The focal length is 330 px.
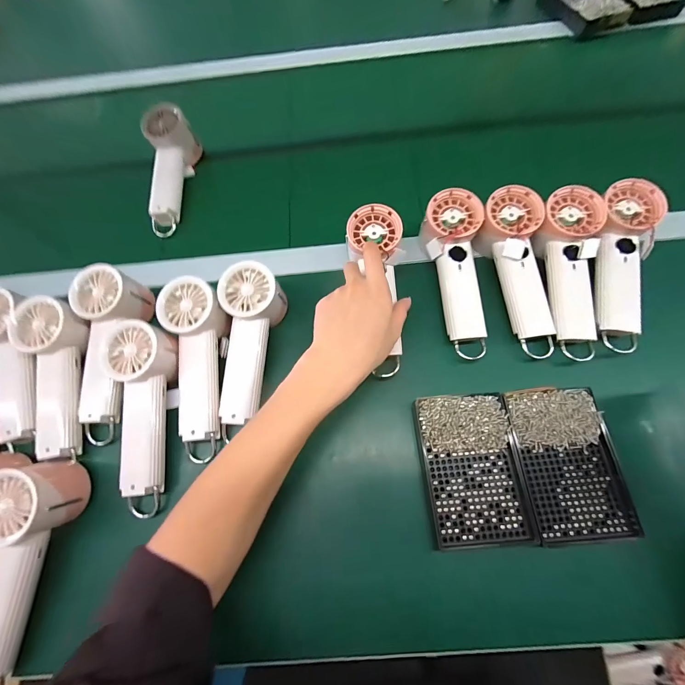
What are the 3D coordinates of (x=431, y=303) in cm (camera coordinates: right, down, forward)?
(10.5, -4.6, 38.5)

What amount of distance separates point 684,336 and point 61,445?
106.0 centimetres

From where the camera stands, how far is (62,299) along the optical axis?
1.184 feet

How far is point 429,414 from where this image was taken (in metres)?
0.328

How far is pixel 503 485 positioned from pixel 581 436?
91 mm

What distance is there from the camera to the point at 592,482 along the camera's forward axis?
30.9 centimetres

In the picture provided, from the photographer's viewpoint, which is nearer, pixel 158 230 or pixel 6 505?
pixel 6 505

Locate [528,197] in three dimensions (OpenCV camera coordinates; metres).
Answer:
(0.215, -0.168, 0.379)

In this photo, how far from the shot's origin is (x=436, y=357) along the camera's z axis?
380 millimetres

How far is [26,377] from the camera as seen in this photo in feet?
1.180

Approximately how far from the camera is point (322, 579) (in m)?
0.366

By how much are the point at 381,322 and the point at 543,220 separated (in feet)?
0.770

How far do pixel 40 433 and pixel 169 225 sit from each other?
301 mm

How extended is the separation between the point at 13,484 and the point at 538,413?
0.486m

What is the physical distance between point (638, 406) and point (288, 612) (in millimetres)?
448

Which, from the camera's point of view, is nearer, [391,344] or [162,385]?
[391,344]

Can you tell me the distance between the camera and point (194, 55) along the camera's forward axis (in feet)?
5.321

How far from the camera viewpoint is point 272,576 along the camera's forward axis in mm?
340

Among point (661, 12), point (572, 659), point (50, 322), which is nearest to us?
point (50, 322)

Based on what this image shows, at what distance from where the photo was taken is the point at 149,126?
47.9cm

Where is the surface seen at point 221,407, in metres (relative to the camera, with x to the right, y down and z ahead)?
(-0.128, 0.068, 0.345)

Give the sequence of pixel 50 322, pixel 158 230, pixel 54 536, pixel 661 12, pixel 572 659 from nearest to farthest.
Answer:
pixel 54 536 → pixel 50 322 → pixel 158 230 → pixel 572 659 → pixel 661 12

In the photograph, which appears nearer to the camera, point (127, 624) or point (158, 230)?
point (127, 624)
